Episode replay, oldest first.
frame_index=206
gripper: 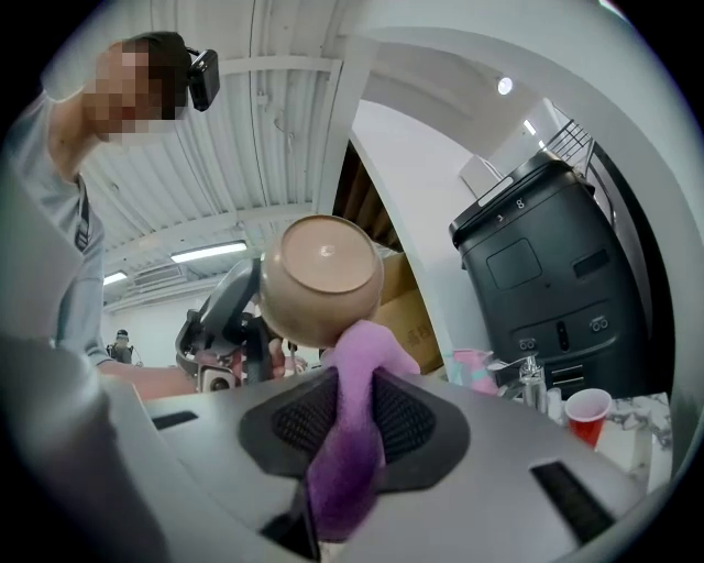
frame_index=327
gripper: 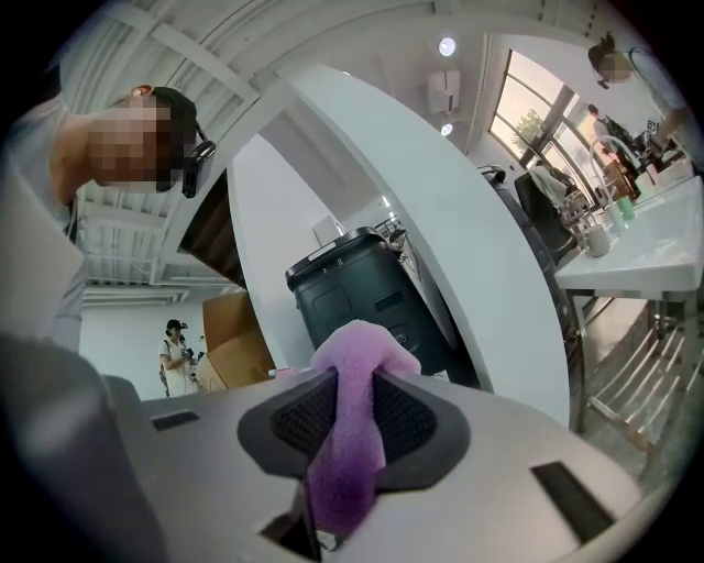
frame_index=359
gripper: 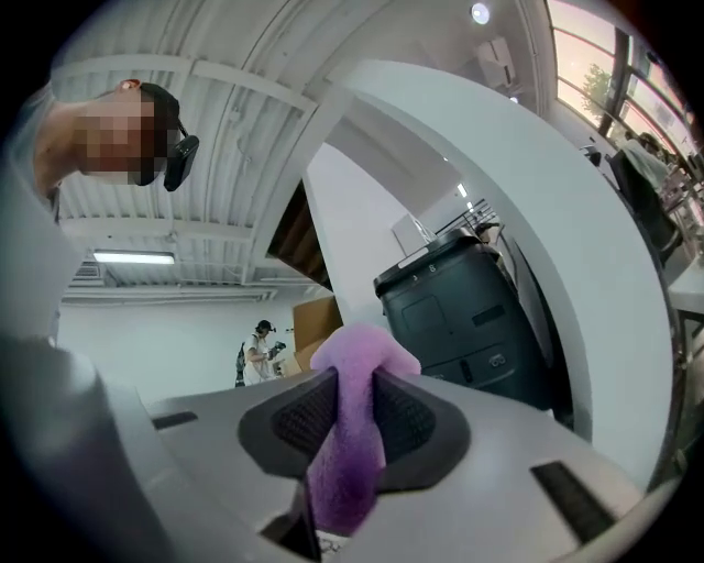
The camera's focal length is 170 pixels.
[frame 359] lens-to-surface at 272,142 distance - 1208mm
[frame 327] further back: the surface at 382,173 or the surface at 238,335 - The surface at 238,335
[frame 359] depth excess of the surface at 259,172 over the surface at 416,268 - 790mm
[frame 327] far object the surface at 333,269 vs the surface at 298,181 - The surface at 298,181
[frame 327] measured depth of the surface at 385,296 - 661mm
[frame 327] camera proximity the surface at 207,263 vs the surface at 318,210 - The surface at 207,263
